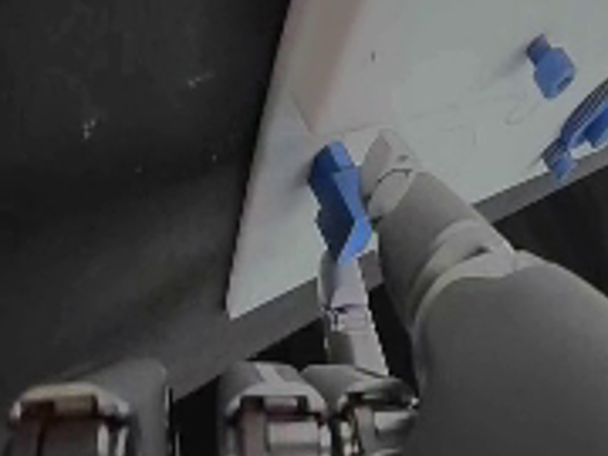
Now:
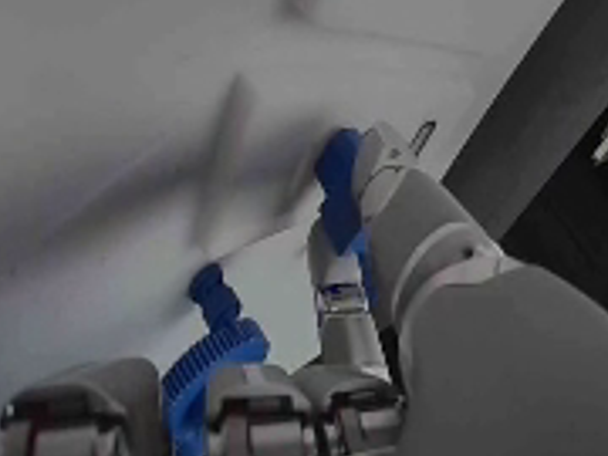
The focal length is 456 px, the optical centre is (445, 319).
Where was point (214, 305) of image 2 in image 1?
out of view
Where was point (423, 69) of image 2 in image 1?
out of view
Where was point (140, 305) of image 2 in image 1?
out of view
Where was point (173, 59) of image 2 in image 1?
out of view
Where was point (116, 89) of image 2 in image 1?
out of view
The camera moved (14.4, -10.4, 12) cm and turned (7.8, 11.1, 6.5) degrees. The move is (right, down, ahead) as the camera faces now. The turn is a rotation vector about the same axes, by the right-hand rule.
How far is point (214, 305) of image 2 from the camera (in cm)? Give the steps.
Same point in image 1: out of view, so can't triangulate
Estimated depth ≈ 14.4 cm
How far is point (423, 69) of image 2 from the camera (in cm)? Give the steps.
Same point in image 1: out of view, so can't triangulate
Estimated depth ≈ 15.5 cm
